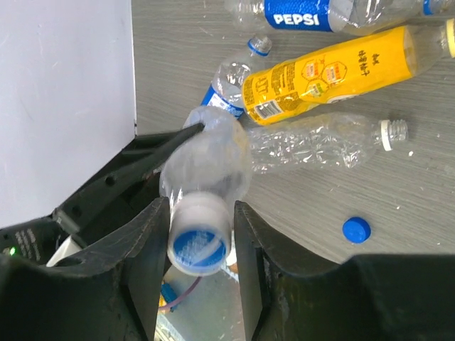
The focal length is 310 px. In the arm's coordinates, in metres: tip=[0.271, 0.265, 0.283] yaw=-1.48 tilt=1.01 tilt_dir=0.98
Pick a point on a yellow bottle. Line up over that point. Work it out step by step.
Yellow bottle: at (330, 75)
Spot straight below the gripper: (398, 140)
Offset right in the picture ≈ -0.057 m
Offset up in the picture ≈ 0.058 m
Picture right, in the arm's axes = (cos(yaw), sin(yaw)) = (cos(-1.48), sin(-1.48)) = (0.091, -0.996)
Picture up, in the arm's axes = (-sin(yaw), cos(yaw)) = (0.996, 0.091)
Move = offset right · picture right + offset up · picture up = -0.057 · (0.091, -0.996) + 0.058 · (0.996, 0.091) = (0.053, 0.062) m
Target = tip + move = (0.271, 0.265) + (0.053, 0.062) = (0.324, 0.327) m
Distance to move = √(0.053² + 0.062²) = 0.082 m
Lined up before the move (within 0.02 m)? 0.082 ≥ 0.02, so no
